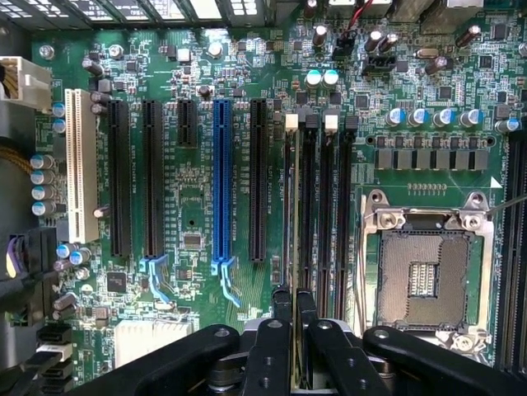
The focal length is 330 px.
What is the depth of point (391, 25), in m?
0.178
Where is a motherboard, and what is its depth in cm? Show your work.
Position in the image: (321, 154)
Edges: (35, 203), (507, 180)
Size in the image = √((507 - 35)² + (203 - 180)²) = 473 px
Physical size ≈ 27.1 cm
Distance from the camera = focal length × physical size / size in the image = 330 × 27.1 / 473 = 18.9 cm
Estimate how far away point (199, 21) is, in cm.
17.9
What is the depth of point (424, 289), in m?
0.187
